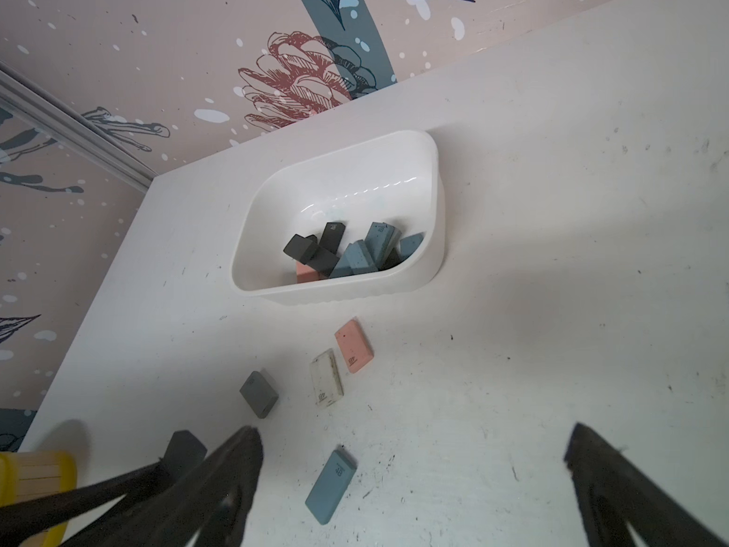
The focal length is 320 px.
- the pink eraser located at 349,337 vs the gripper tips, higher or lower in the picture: higher
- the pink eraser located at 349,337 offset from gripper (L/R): left 0.07 m
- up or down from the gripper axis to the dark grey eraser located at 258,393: down
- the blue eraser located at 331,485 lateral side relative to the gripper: left
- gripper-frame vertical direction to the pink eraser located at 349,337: down
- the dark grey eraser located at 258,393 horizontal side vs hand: left
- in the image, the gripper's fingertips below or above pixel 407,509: above
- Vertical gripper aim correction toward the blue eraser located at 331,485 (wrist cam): down
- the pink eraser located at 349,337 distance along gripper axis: 0.19 m
